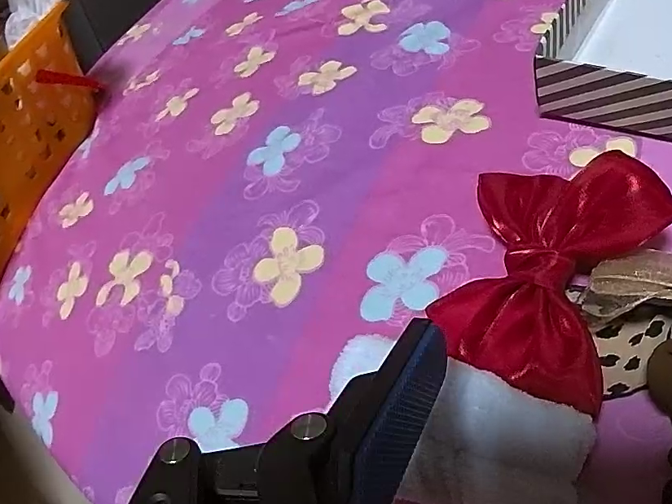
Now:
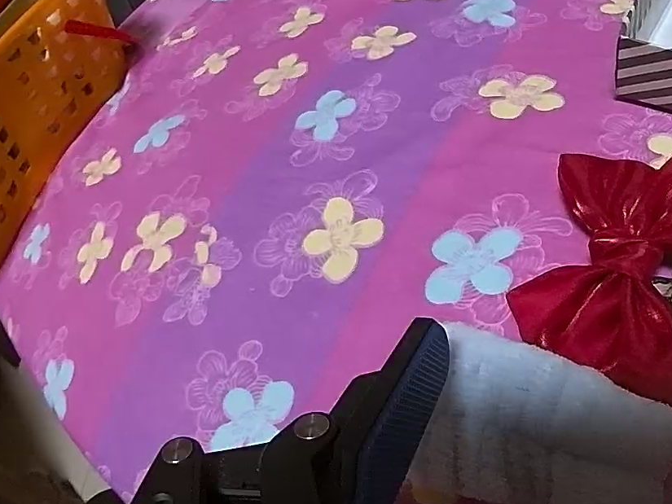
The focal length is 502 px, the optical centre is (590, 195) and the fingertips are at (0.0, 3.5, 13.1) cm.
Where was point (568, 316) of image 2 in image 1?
[484, 326]
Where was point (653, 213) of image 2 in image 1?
[565, 225]
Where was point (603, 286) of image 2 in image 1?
[515, 296]
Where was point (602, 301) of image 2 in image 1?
[515, 311]
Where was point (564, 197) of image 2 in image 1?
[484, 215]
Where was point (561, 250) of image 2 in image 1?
[485, 266]
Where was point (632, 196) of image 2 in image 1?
[545, 209]
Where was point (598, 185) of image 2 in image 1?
[514, 201]
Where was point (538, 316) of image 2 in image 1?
[458, 327]
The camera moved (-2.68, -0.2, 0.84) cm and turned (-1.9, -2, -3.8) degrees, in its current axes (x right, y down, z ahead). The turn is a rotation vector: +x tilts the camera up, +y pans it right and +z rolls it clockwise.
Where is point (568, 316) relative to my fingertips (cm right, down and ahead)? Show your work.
Match in image 1: (484, 326)
Lens distortion: small
Without the rotation = (484, 326) rotated by (1.9, 2, 3.8) degrees = (495, 301)
Disparity in x = 495 - 568 = -73 px
Pixels from centre = 495 - 590 = -95 px
Depth = (focal length * move right - pixels from centre * move ahead) / disparity = (502 * (-2.68) - (-95) * 0.84) / (-73) = (-1345.36 - (-79.8)) / (-73) = -1265.56 / (-73) = 17.3 cm
Right of the camera = (x - centre x) * depth / focal length = (568 - 590) * 17.3 / 502 = -0.8 cm
Down from the camera = (y - centre y) * depth / focal length = (316 - 195) * 17.3 / 502 = 4.2 cm
From the fingertips = (right, down, depth) - fingertips = (-0.8, 4.2, 17.3) - (0.0, 3.5, 13.1) = (-0.8, 0.7, 4.2) cm
Would the fingertips close on that exact spot? no
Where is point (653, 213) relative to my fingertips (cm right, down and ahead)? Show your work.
Match in image 1: (565, 225)
Lens distortion: small
Without the rotation = (565, 225) rotated by (1.9, 2, 3.8) degrees = (581, 207)
Disparity in x = 581 - 653 = -72 px
Pixels from centre = 581 - 590 = -9 px
Depth = (focal length * move right - pixels from centre * move ahead) / disparity = (502 * (-2.68) - (-9) * 0.84) / (-72) = (-1345.36 - (-7.56)) / (-72) = -1337.8 / (-72) = 18.6 cm
Right of the camera = (x - centre x) * depth / focal length = (653 - 590) * 18.6 / 502 = 2.3 cm
Down from the camera = (y - centre y) * depth / focal length = (213 - 195) * 18.6 / 502 = 0.7 cm
From the fingertips = (right, down, depth) - fingertips = (2.3, 0.7, 18.6) - (0.0, 3.5, 13.1) = (2.3, -2.8, 5.5) cm
Would the fingertips close on that exact spot? no
